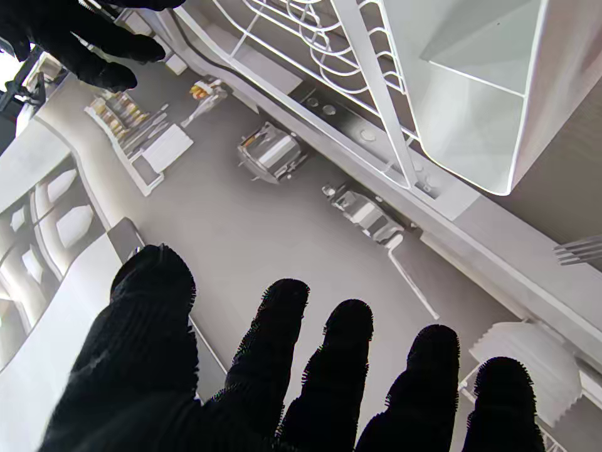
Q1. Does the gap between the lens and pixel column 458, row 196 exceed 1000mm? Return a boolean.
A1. False

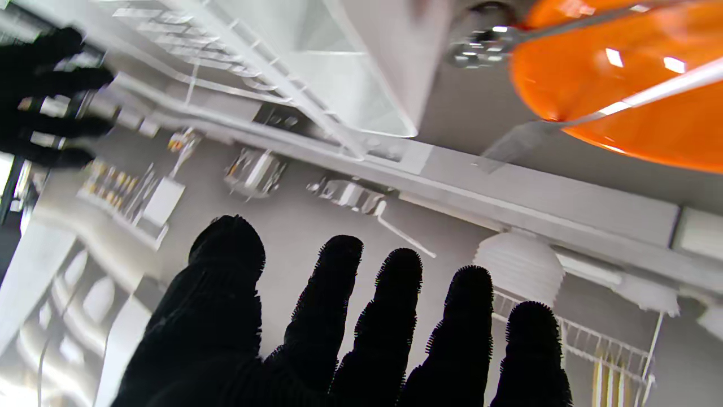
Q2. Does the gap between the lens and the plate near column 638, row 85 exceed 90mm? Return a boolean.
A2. True

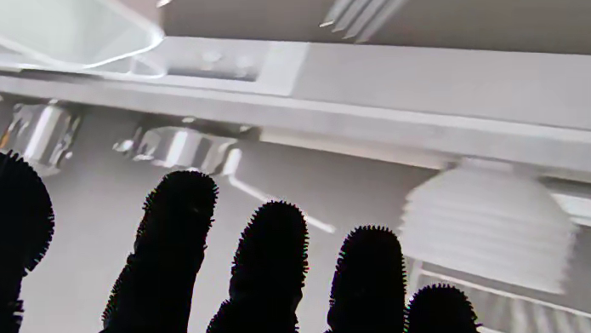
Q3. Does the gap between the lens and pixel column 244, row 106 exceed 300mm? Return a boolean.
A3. True

